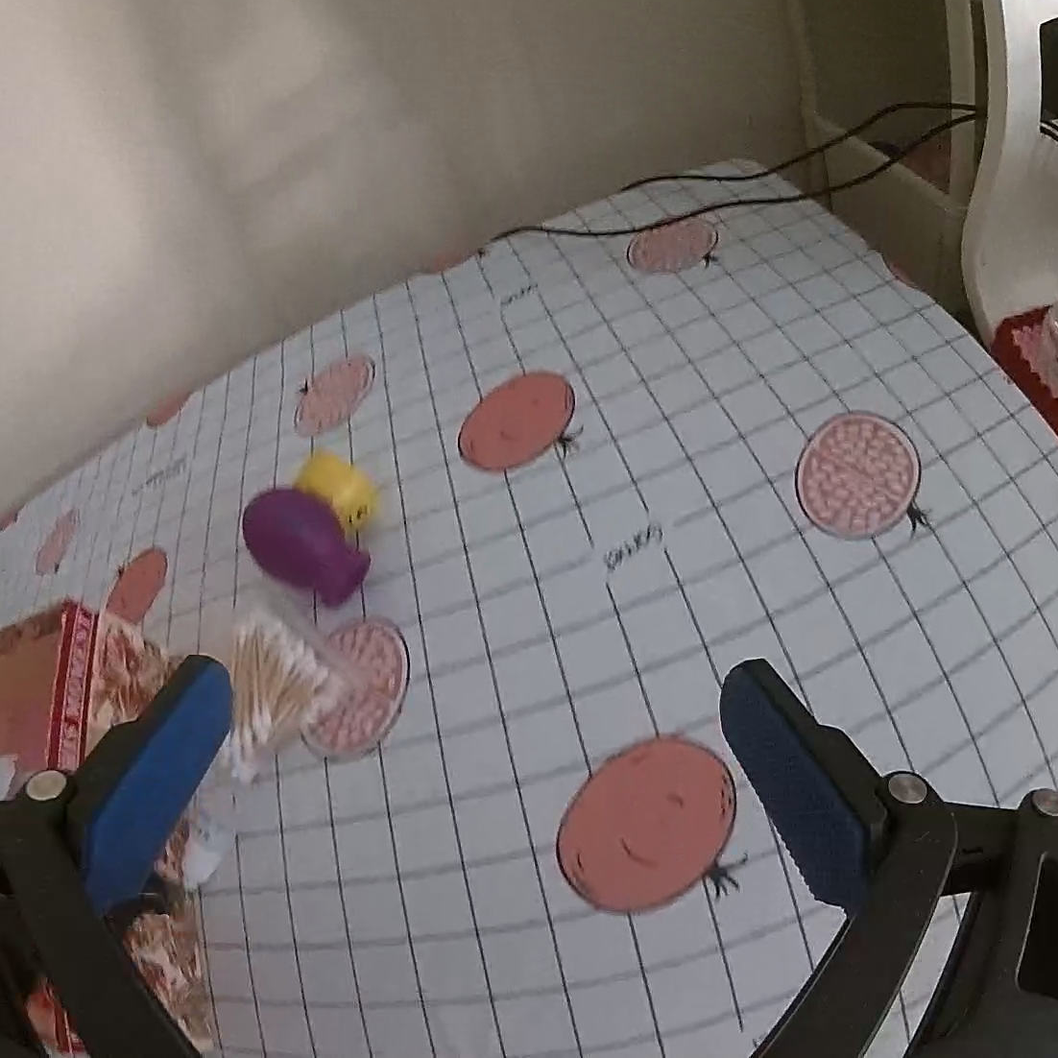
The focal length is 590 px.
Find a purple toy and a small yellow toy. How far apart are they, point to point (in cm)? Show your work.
Purple toy: at (293, 531), depth: about 26.8 cm
Small yellow toy: at (324, 474), depth: about 28.9 cm
Gap in the image plane: about 2.9 cm
Depth gap = 28.9 - 26.8 = 2.1 cm
Total distance = sqrt(gap in the image plane^2 + depth gap^2) = sqrt(2.9^2 + 2.1^2) = 3.6 cm
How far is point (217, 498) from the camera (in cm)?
38.1
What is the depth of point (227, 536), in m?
0.355
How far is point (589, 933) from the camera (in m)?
0.163
